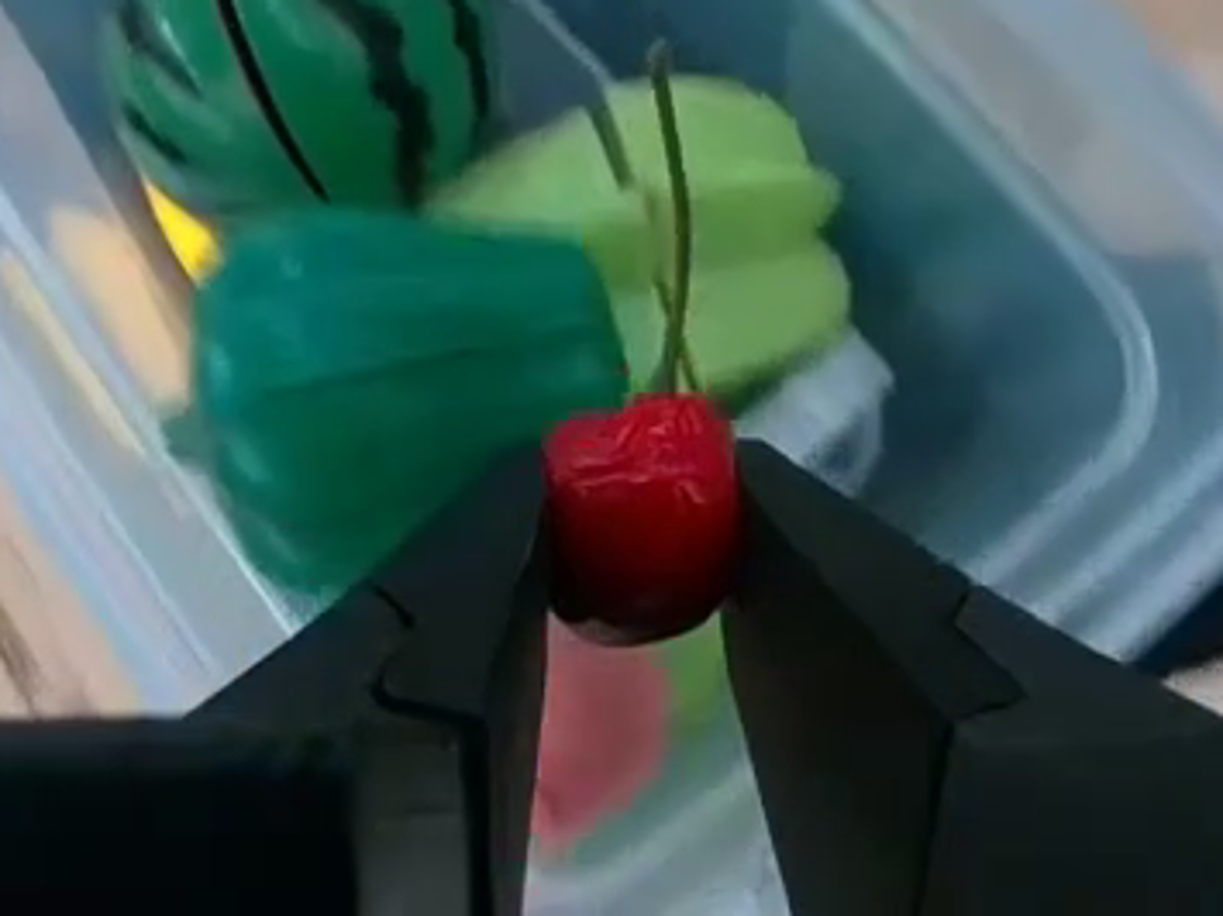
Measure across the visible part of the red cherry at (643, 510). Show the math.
True span ≈ 2.0 cm
Edges: (638, 397), (650, 638)
Apparent span = √((650 - 638)² + (638 - 397)²) = 241 px
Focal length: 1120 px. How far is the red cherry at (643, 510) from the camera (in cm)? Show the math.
Distance from the camera = focal length · true span / apparent span = 1120 · 2.0 / 241 = 9.3 cm
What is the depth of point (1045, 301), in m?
0.15
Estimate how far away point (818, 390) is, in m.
0.19
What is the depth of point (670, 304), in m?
0.16
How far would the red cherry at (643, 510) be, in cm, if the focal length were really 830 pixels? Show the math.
Distance from the camera = focal length · true span / apparent span = 830 · 2.0 / 241 = 6.9 cm
